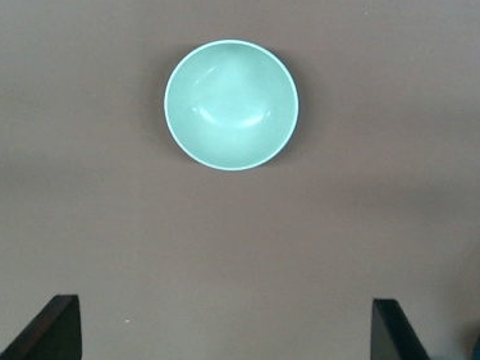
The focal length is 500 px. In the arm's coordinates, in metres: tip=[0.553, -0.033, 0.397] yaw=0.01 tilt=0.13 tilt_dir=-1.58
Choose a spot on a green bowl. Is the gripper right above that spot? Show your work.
Green bowl: pixel (229, 101)
Spot straight below the gripper: (250, 96)
Offset right in the picture ≈ -0.023 m
Offset up in the picture ≈ -0.006 m
Picture right, in the arm's axes = (cos(yaw), sin(yaw)) = (cos(0.01), sin(0.01)) = (1.000, 0.010)
Picture up, in the arm's axes = (-sin(yaw), cos(yaw)) = (-0.010, 1.000)
Move = offset right × picture right + offset up × picture up = -0.023 × (1.000, 0.010) + (-0.006) × (-0.010, 1.000) = (-0.023, -0.006) m
Goal = tip + move = (0.553, -0.033) + (-0.023, -0.006) = (0.530, -0.039) m
Distance to move = √((-0.023)² + (-0.006)²) = 0.024 m
Lined up (within 0.02 m)? 0.024 ≥ 0.02, so no
